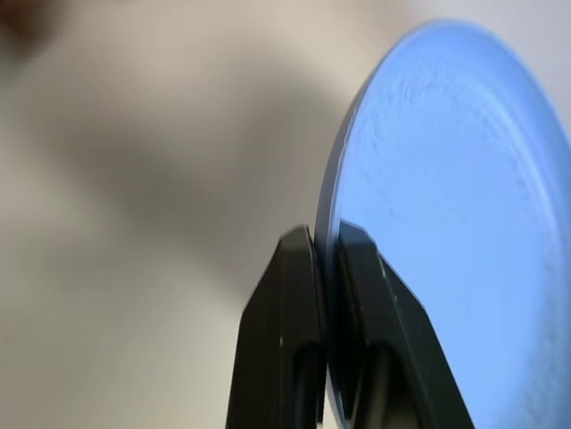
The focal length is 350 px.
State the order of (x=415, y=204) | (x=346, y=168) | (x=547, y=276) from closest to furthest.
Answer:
(x=346, y=168) < (x=415, y=204) < (x=547, y=276)

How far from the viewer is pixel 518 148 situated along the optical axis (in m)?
0.18

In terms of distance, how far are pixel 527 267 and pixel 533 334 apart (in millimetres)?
33

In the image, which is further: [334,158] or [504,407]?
[504,407]

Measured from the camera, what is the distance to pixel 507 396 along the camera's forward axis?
0.15 meters

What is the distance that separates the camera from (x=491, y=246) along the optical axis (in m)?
0.16

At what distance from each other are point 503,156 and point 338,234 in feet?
0.47

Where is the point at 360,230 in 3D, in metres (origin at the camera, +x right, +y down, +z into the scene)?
(0.019, 0.004, 0.083)

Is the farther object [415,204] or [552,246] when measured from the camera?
[552,246]

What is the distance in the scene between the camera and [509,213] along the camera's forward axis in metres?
0.18

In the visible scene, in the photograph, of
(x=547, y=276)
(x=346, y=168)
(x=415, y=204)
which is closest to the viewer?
(x=346, y=168)

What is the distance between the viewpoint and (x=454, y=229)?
0.15m

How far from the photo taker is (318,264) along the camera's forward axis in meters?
0.08

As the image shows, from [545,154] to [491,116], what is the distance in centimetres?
4.8

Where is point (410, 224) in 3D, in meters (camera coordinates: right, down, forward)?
(0.048, 0.004, 0.131)

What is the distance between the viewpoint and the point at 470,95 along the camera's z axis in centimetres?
16.0

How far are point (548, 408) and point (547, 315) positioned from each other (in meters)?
0.04

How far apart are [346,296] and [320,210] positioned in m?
0.03

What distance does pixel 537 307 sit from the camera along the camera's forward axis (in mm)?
178

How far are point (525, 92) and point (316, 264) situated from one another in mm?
171

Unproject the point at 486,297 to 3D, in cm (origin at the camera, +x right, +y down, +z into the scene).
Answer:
(9.2, 3.7, 15.6)

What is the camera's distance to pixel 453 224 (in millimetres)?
146
